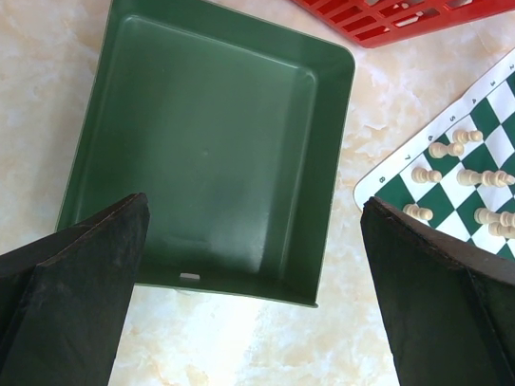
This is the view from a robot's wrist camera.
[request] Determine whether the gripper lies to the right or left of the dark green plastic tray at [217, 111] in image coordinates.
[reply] right
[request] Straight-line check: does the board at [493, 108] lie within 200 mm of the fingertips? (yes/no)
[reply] no
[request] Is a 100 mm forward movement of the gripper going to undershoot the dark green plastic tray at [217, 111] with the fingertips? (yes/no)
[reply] yes
